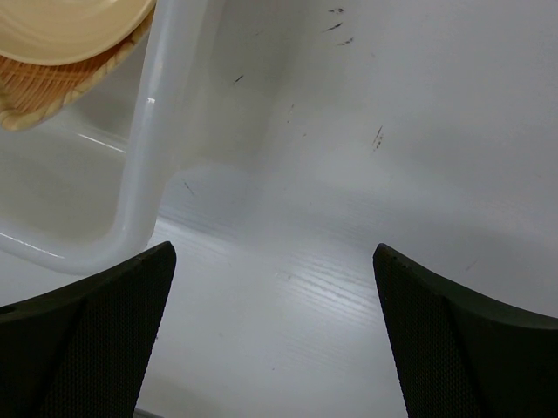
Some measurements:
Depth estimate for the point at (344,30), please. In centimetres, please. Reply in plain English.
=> I'd say 25.3 cm.
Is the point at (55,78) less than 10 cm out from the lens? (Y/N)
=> N
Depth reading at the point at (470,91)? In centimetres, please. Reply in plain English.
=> 25.4 cm from the camera.
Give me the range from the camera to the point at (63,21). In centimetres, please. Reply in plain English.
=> I'd estimate 22.0 cm.
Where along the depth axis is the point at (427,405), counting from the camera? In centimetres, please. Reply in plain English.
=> I'd say 9.2 cm.
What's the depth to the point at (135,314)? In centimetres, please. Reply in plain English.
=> Depth: 11.1 cm.
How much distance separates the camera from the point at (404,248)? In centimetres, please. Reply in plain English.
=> About 28.6 cm.
